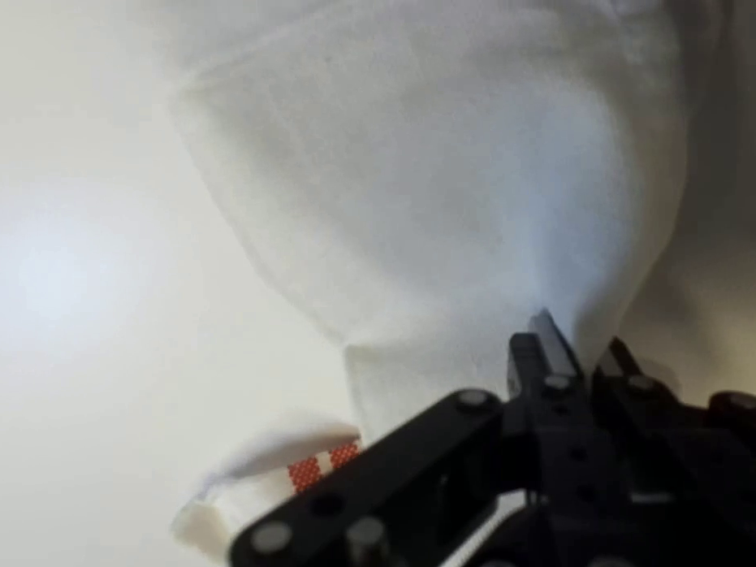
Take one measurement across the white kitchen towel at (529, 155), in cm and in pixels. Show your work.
True span ≈ 14.1 cm
Endpoints: (249, 251), (690, 101)
Apparent span = √((690 - 249)² + (251 - 101)²) = 466 px
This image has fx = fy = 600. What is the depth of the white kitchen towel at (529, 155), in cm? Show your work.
Depth = focal length × true span / apparent span = 600 × 14.1 / 466 = 18.2 cm
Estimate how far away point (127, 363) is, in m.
0.219
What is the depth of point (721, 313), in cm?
18.7
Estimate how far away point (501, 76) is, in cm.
16.7
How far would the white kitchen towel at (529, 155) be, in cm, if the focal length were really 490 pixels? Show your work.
Depth = focal length × true span / apparent span = 490 × 14.1 / 466 = 14.8 cm
